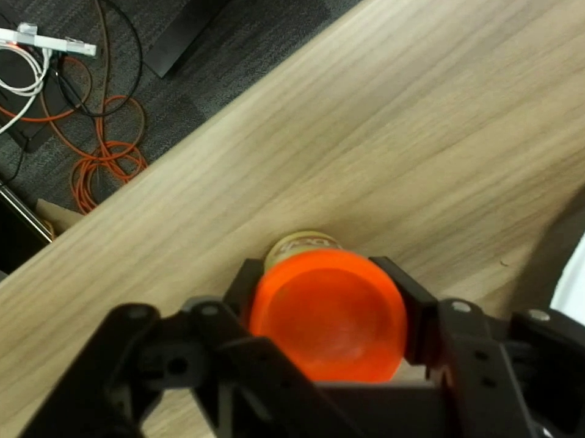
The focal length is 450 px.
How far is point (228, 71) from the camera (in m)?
1.212
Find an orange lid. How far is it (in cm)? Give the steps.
Position in the image: (329, 316)
Opposite edges: (262, 274), (403, 355)
Apparent span = √((403 − 262)² + (355 − 274)²) = 163 px
True span ≈ 5.2 cm
Distance = focal length × true span ÷ apparent span = 450 × 5.2 ÷ 163 = 14.4 cm
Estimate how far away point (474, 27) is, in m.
0.168
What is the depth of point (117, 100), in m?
1.261
